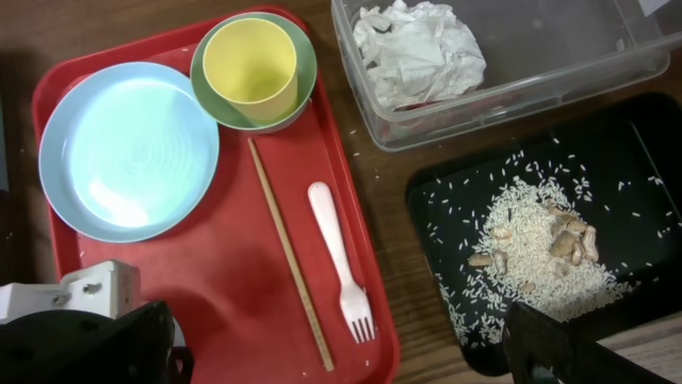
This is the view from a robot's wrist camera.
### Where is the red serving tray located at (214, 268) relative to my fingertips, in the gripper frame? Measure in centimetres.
Left by 12.2 centimetres, down by 13.9 centimetres, forward by 20.5 centimetres

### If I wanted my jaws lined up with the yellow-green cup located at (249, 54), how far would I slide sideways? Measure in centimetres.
Left by 7.7 centimetres

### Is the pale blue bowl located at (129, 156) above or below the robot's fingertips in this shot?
Above

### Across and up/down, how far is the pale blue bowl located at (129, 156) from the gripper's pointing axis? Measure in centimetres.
Left by 21.9 centimetres, down by 4.4 centimetres

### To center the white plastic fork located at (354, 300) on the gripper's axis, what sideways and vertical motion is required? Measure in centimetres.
Right by 1.4 centimetres, down by 15.4 centimetres

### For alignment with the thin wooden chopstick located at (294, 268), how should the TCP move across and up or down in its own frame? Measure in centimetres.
Left by 4.3 centimetres, down by 13.5 centimetres

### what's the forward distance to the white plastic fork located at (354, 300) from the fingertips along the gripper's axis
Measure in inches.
About 7.0 inches

